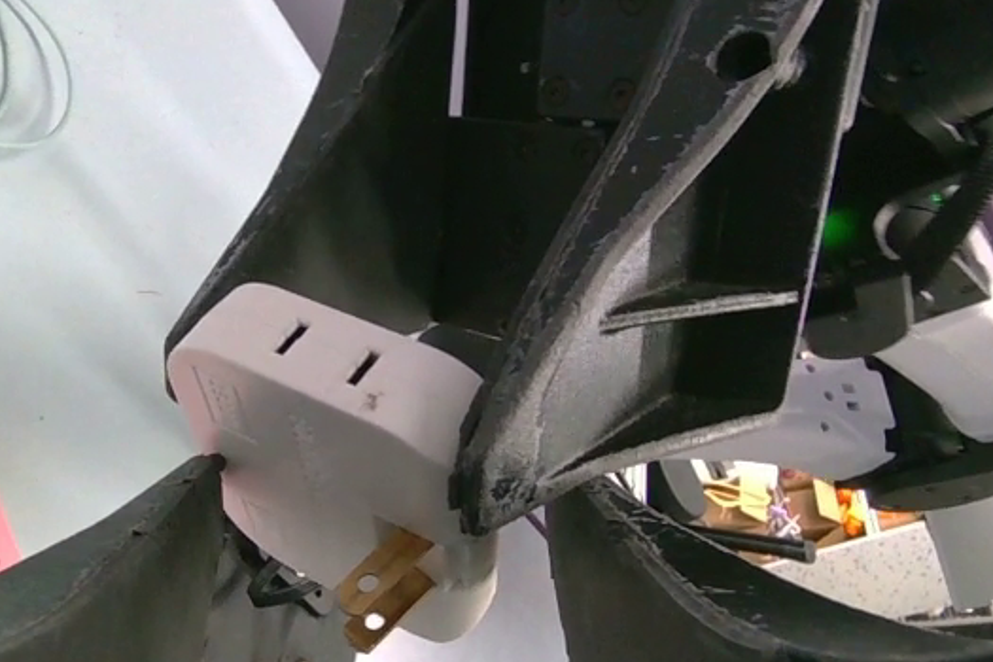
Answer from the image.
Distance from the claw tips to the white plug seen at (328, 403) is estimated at 1.5 inches.
